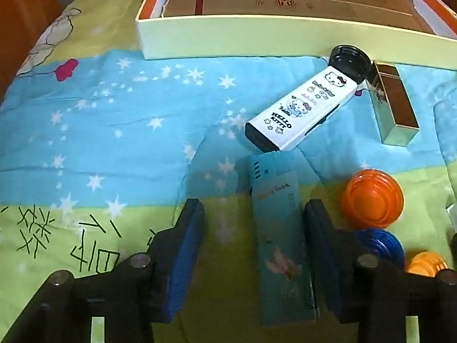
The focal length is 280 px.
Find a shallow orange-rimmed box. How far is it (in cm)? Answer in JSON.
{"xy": [224, 35], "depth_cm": 17.7}
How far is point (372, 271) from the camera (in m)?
0.070
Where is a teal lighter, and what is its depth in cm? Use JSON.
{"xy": [285, 283], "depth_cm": 9.8}
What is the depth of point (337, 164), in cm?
14.6
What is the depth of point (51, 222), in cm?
10.7
